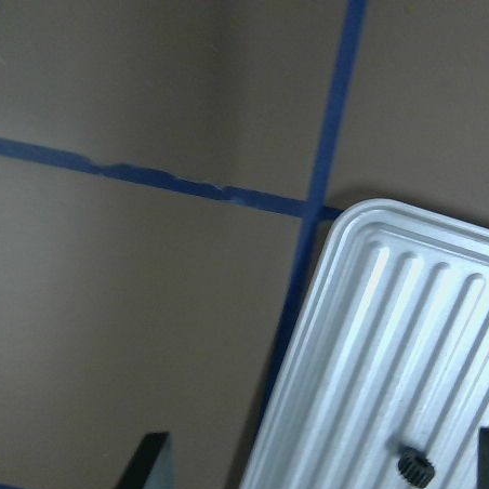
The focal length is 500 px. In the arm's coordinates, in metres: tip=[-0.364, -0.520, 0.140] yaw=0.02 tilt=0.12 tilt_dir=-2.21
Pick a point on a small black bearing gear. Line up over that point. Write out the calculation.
Small black bearing gear: at (414, 466)
Going straight down, the gripper lands at: (322, 306)
Offset right in the picture ≈ 0.054 m
Offset up in the picture ≈ -0.095 m
Picture right, in the arm's axes = (cos(yaw), sin(yaw)) = (cos(0.02), sin(0.02)) = (1.000, 0.020)
Picture up, in the arm's axes = (-sin(yaw), cos(yaw)) = (-0.020, 1.000)
Move = offset right × picture right + offset up × picture up = 0.054 × (1.000, 0.020) + (-0.095) × (-0.020, 1.000) = (0.056, -0.094) m
Target = tip + move = (-0.364, -0.520) + (0.056, -0.094) = (-0.308, -0.614) m
Distance to move = √(0.056² + (-0.094)²) = 0.109 m
Lined up before the move (within 0.02 m)? 0.109 ≥ 0.02, so no
